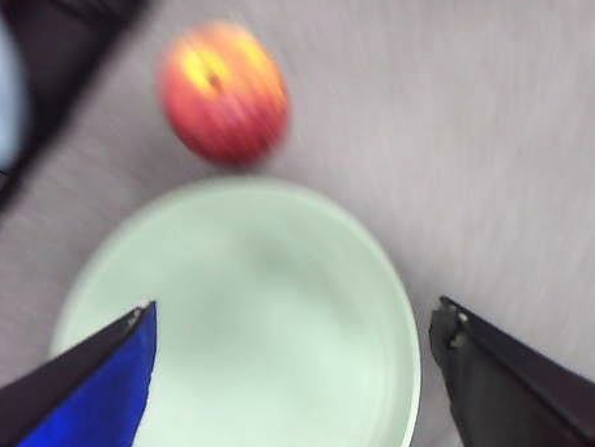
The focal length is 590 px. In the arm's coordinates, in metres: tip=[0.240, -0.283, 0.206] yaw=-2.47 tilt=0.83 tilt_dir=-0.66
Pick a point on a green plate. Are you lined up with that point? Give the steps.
Green plate: pixel (285, 384)
Going straight down, the gripper lands at: (394, 406)
Offset right in the image ≈ -0.058 m
Offset up in the image ≈ 0.014 m
Image right, in the arm's axes = (cos(yaw), sin(yaw)) = (cos(-2.47), sin(-2.47)) = (-0.783, -0.622)
Image up, in the arm's axes = (-sin(yaw), cos(yaw)) = (0.622, -0.783)
Move = offset right * image right + offset up * image up = -0.058 * (-0.783, -0.622) + 0.014 * (0.622, -0.783) = (0.054, 0.025) m
Goal = tip + move = (0.240, -0.283) + (0.054, 0.025) = (0.294, -0.258) m
Length of the move = sqrt(0.054^2 + 0.025^2) = 0.060 m
Lined up (within 0.02 m)? 0.060 >= 0.02, so no
